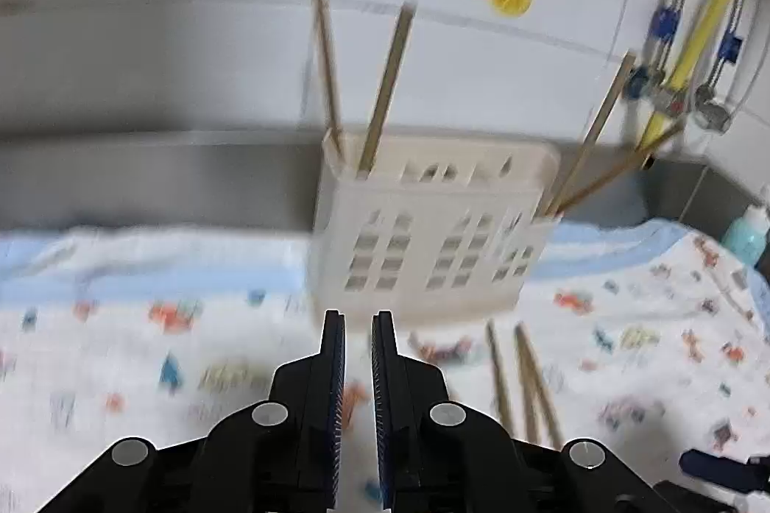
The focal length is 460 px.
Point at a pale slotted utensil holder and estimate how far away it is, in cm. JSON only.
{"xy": [436, 237], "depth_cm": 30.7}
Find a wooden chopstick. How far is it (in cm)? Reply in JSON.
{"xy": [408, 8], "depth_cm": 34.2}
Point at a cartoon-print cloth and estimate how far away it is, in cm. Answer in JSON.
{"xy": [657, 360], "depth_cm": 36.0}
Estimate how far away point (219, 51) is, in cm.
33.3
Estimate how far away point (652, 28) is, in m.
0.423
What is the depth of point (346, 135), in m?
0.317
